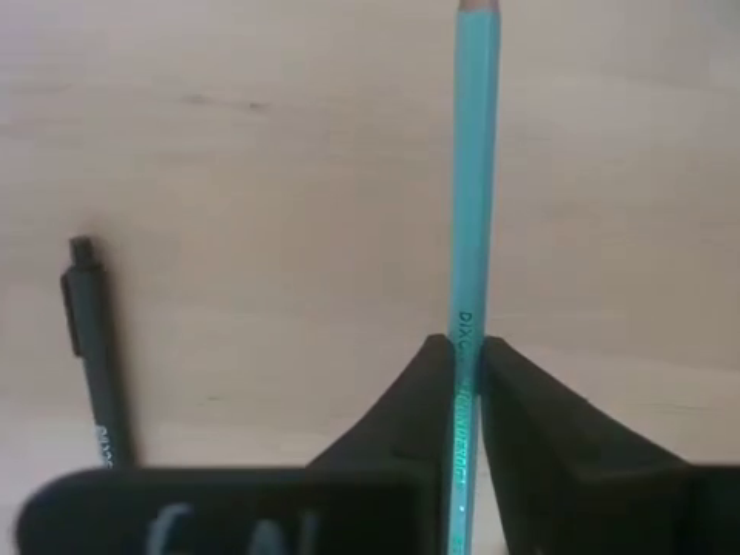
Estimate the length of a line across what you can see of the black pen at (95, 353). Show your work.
True size ≈ 1.2 cm
Edge pixels: (79, 356), (115, 350)
Size in pixels = sqrt((115 - 79)^2 + (356 - 350)^2) = 36 px
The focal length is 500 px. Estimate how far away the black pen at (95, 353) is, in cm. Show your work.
Distance = focal length * true size / size in pixels = 500 * 1.2 / 36 = 16.7 cm
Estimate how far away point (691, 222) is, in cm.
17.1
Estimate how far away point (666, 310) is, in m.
0.184
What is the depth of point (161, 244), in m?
0.164
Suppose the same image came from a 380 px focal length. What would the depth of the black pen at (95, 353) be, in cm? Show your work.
Distance = focal length * true size / size in pixels = 380 * 1.2 / 36 = 12.7 cm
